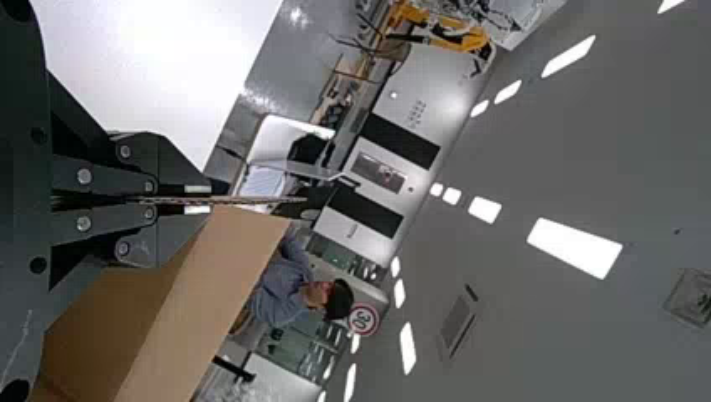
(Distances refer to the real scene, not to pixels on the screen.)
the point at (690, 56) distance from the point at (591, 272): 5.9 ft
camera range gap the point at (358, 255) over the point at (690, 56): 27.6 ft
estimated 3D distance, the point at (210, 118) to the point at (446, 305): 16.0 ft
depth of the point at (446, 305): 16.1 ft
